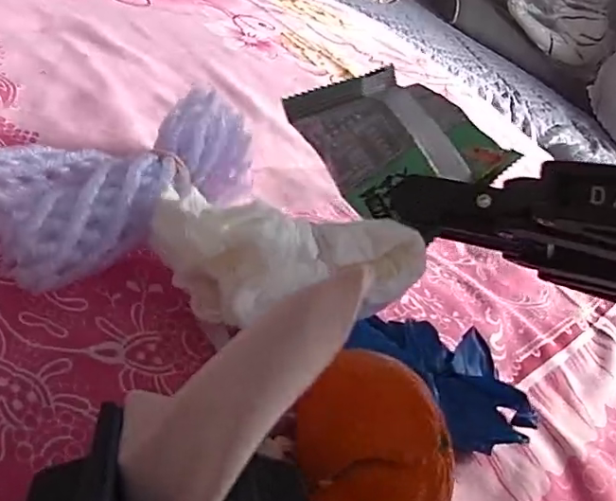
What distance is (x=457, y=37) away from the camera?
1798 mm

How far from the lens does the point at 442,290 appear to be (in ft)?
0.98

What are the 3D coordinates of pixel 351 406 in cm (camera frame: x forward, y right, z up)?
(14.3, 1.2, -3.9)

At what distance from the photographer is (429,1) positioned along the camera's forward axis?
2.10m

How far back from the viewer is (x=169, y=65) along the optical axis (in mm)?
359

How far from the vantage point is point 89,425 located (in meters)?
0.15

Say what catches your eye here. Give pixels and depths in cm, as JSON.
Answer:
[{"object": "crumpled white tissue wad", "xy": [256, 257], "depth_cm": 16.6}, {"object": "wrapper", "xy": [389, 134], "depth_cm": 24.0}, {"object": "pale pink cloth", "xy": [237, 389], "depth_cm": 9.3}]

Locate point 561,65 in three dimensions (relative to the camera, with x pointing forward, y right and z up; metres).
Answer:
(2.060, 1.030, 0.707)

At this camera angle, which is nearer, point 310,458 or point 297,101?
point 310,458

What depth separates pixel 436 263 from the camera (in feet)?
1.05

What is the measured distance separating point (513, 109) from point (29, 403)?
150.1cm

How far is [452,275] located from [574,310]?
10.8 cm

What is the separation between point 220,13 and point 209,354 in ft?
1.24

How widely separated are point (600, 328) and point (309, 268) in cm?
27.7

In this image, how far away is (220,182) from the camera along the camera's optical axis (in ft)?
0.76

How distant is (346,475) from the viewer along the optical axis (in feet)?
0.44

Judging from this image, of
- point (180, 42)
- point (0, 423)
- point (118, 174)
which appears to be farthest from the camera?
point (180, 42)

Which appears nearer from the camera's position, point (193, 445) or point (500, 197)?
point (193, 445)
